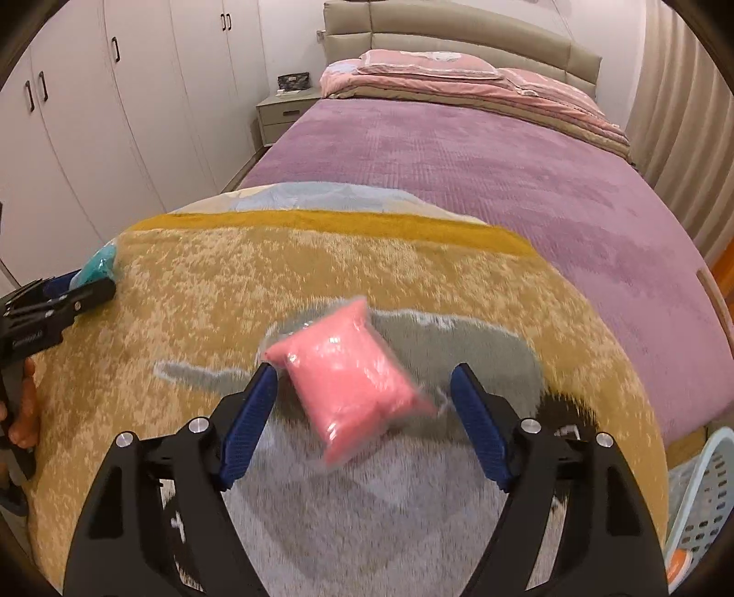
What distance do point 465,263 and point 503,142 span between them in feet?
2.88

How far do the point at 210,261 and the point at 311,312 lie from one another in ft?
0.28

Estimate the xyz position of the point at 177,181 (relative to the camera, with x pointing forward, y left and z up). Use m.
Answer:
(1.041, 0.901, 0.557)

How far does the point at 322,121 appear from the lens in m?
0.85

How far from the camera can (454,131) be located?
78.3cm

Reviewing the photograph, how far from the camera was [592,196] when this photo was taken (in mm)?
594

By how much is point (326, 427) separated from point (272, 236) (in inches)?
5.05

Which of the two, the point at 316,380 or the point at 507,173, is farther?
the point at 507,173

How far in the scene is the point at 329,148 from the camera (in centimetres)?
68.9

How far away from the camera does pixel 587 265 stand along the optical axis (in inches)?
16.66

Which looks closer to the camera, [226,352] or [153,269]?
[226,352]

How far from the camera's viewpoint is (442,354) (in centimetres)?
12.6

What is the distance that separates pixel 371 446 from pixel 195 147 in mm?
1565

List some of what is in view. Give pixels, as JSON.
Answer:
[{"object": "pale blue plastic basket", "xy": [709, 501]}]

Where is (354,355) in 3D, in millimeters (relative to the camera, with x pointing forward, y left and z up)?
(110, 5, -22)

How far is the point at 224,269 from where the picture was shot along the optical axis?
163 mm

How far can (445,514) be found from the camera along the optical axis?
0.09 metres

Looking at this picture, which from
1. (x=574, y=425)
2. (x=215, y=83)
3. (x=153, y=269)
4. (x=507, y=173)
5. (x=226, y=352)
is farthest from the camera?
(x=215, y=83)
